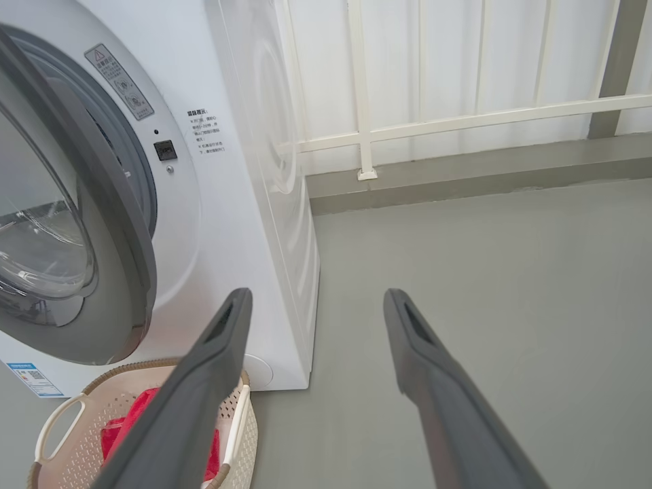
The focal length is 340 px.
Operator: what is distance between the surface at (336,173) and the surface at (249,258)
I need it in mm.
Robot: Around 894 mm
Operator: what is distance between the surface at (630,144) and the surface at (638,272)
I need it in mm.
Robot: Around 743 mm
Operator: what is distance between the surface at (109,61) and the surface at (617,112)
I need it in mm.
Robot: Around 1591 mm
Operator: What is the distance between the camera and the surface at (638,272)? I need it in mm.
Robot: Around 736 mm
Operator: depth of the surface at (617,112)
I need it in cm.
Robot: Around 122 cm
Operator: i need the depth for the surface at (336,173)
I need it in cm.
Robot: Around 127 cm
